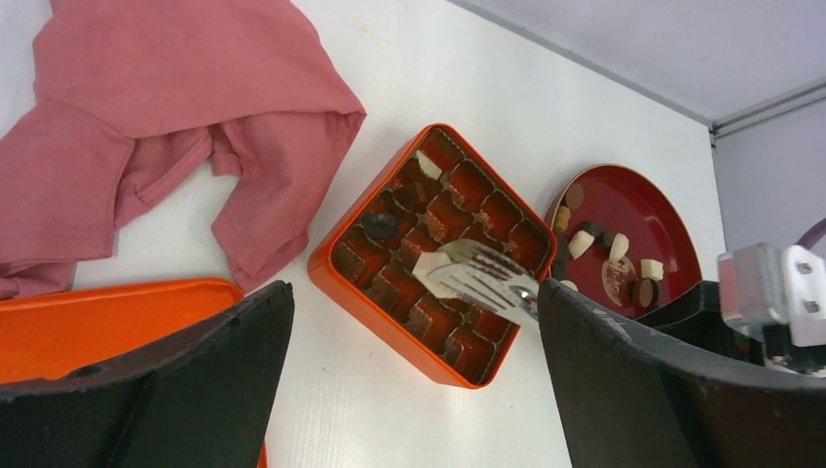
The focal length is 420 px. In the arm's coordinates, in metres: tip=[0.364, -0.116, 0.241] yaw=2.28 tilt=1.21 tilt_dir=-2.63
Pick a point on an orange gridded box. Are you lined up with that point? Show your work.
Orange gridded box: pixel (451, 336)
Spot straight below the gripper: (288, 326)
Error right in the picture ≈ 0.134 m
Error up in the picture ≈ -0.008 m
Picture right, in the arm's axes = (cos(yaw), sin(yaw)) = (cos(2.28), sin(2.28)) = (-0.651, 0.759)
Picture up, in the arm's axes = (-sin(yaw), cos(yaw)) = (-0.759, -0.651)
Move = error right × picture right + error up × picture up = 0.134 × (-0.651, 0.759) + (-0.008) × (-0.759, -0.651) = (-0.081, 0.107) m
Target = tip + move = (0.364, -0.116) + (-0.081, 0.107) = (0.283, -0.009) m
Length of the move = √((-0.081)² + 0.107²) = 0.134 m
Lined up (within 0.02 m)? 0.134 ≥ 0.02, so no
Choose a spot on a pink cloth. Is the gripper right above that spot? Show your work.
Pink cloth: pixel (179, 82)
Spot straight below the gripper: (288, 326)
Error right in the picture ≈ -0.099 m
Error up in the picture ≈ 0.168 m
Picture right, in the arm's axes = (cos(yaw), sin(yaw)) = (cos(2.28), sin(2.28)) = (-0.651, 0.759)
Picture up, in the arm's axes = (-sin(yaw), cos(yaw)) = (-0.759, -0.651)
Move = error right × picture right + error up × picture up = -0.099 × (-0.651, 0.759) + 0.168 × (-0.759, -0.651) = (-0.063, -0.185) m
Target = tip + move = (0.364, -0.116) + (-0.063, -0.185) = (0.301, -0.301) m
Length of the move = √((-0.063)² + (-0.185)²) = 0.195 m
Lined up (within 0.02 m)? 0.195 ≥ 0.02, so no
